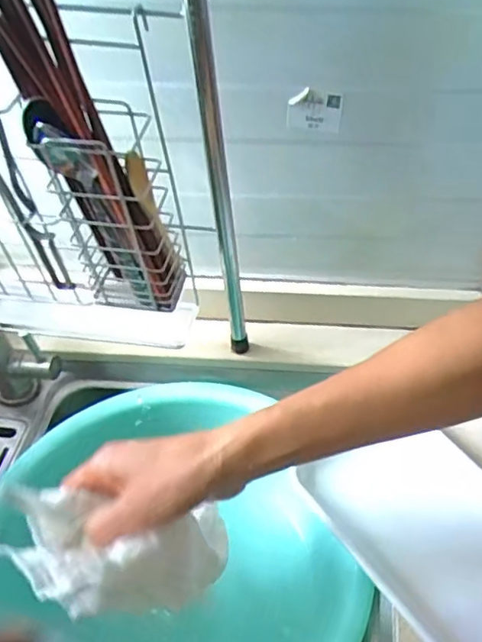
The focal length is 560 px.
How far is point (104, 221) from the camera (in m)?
0.41
